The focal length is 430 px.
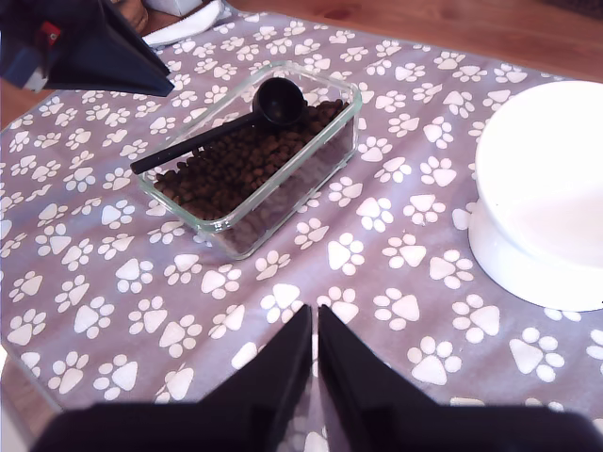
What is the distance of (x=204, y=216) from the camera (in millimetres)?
315

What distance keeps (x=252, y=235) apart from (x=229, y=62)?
30.8cm

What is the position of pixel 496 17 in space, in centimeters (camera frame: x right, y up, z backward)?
(22.3, 25.1, -50.8)

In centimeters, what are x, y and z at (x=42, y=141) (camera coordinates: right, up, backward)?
(-32.3, 10.6, -52.2)

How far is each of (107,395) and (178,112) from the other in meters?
0.33

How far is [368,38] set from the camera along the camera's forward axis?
527mm

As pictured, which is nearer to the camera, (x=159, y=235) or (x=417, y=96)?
(x=159, y=235)

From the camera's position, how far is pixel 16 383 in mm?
327

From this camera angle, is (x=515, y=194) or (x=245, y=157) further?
(x=245, y=157)

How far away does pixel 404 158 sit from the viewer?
0.38 metres

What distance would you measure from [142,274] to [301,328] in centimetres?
29.3

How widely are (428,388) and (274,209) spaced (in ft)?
0.57

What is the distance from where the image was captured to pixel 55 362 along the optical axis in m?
0.33

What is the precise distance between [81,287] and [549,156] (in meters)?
0.38

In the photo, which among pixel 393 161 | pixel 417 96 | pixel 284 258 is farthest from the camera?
pixel 417 96

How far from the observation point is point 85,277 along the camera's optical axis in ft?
1.25

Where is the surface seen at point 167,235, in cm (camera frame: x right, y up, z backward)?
(-12.7, -0.7, -38.5)

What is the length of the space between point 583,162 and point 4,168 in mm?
586

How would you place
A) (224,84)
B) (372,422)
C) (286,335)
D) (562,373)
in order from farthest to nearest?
(224,84) → (562,373) → (286,335) → (372,422)

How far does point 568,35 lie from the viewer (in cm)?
46.4

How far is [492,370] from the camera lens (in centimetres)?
27.0

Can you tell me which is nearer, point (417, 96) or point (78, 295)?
point (78, 295)

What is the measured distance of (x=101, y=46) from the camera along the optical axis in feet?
0.77
